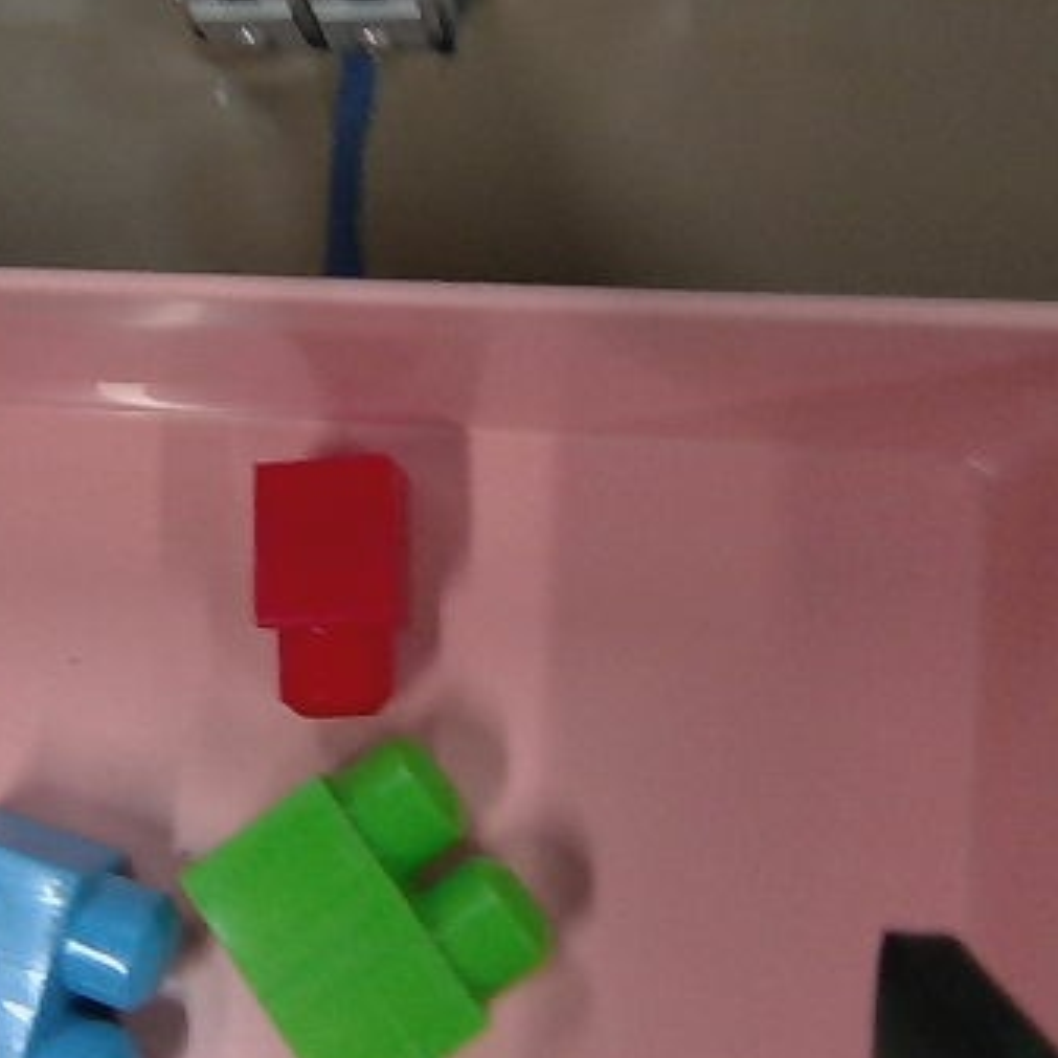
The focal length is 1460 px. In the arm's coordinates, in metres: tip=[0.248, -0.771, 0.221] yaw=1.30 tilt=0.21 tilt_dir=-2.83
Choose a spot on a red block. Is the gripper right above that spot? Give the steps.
Red block: at (324, 516)
Going straight down, the gripper lands at: (463, 734)
Gap right in the picture ≈ -0.029 m
Gap up in the picture ≈ 0.053 m
Picture right, in the arm's axes = (cos(yaw), sin(yaw)) = (cos(1.30), sin(1.30)) = (0.267, 0.964)
Picture up, in the arm's axes = (-sin(yaw), cos(yaw)) = (-0.964, 0.267)
Move = gap right × picture right + gap up × picture up = -0.029 × (0.267, 0.964) + 0.053 × (-0.964, 0.267) = (-0.059, -0.014) m
Goal = tip + move = (0.248, -0.771) + (-0.059, -0.014) = (0.189, -0.785) m
Distance to move = √((-0.059)² + (-0.014)²) = 0.061 m
Lined up (within 0.02 m)? 0.061 ≥ 0.02, so no
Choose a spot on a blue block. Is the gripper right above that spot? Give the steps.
Blue block: at (73, 940)
Going straight down, the gripper lands at: (463, 734)
Gap right in the picture ≈ -0.090 m
Gap up in the picture ≈ -0.043 m
Picture right, in the arm's axes = (cos(yaw), sin(yaw)) = (cos(1.30), sin(1.30)) = (0.267, 0.964)
Picture up, in the arm's axes = (-sin(yaw), cos(yaw)) = (-0.964, 0.267)
Move = gap right × picture right + gap up × picture up = -0.090 × (0.267, 0.964) + (-0.043) × (-0.964, 0.267) = (0.017, -0.098) m
Goal = tip + move = (0.248, -0.771) + (0.017, -0.098) = (0.265, -0.869) m
Distance to move = √(0.017² + (-0.098)²) = 0.099 m
Lined up (within 0.02 m)? 0.099 ≥ 0.02, so no
